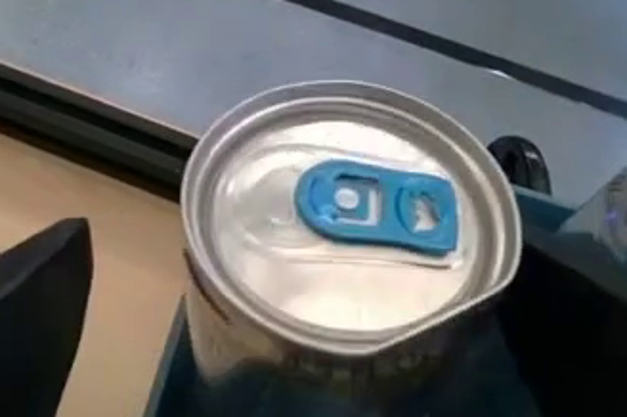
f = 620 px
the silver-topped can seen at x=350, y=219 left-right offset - Right: 0.006m.
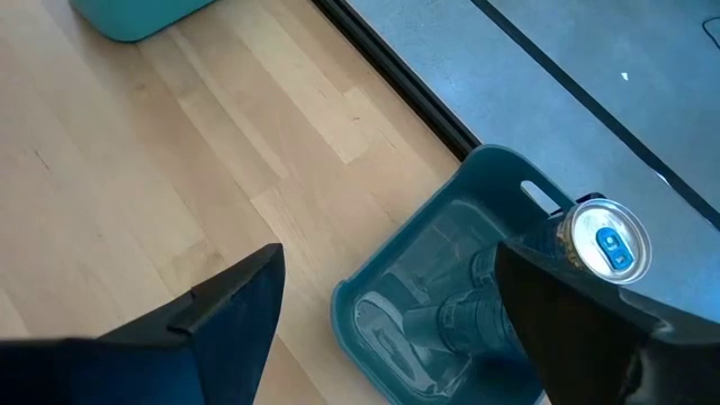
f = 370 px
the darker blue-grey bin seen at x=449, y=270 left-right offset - Right: 0.070m.
